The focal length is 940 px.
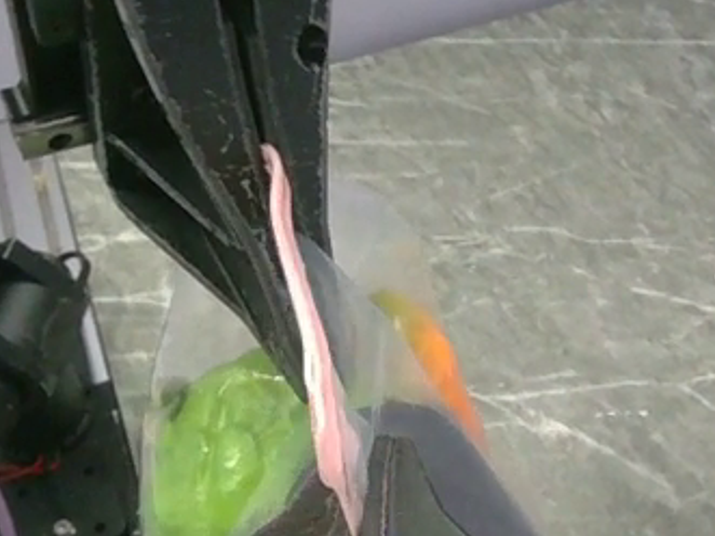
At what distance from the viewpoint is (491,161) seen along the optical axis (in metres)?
0.754

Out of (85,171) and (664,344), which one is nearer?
(664,344)

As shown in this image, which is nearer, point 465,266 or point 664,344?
point 664,344

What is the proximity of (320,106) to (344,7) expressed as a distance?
25.15 inches

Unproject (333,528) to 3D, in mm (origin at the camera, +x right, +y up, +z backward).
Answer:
(-3, -28, -101)

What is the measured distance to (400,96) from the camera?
0.804 meters

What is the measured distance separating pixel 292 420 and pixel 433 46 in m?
0.654

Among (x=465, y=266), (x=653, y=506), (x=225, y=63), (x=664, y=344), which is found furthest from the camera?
(x=465, y=266)

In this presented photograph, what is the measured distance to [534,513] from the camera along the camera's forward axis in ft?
1.862

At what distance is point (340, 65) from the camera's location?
2.731ft

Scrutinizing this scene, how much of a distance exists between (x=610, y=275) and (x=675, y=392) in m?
0.104

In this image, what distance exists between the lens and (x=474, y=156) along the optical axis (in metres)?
0.757

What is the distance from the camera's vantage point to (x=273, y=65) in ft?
0.665

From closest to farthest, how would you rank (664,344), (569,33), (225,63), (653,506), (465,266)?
(225,63) < (653,506) < (664,344) < (465,266) < (569,33)

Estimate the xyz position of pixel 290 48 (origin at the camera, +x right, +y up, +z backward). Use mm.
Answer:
(-14, 46, -204)

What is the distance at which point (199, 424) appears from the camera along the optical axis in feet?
0.815

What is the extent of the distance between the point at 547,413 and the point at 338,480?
1.688 ft

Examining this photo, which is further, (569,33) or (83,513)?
(569,33)

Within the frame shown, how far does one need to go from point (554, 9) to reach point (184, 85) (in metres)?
0.729

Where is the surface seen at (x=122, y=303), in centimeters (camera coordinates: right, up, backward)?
(-16.9, -2.7, -68.5)

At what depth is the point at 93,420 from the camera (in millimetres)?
613

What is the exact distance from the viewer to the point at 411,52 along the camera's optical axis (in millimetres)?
838
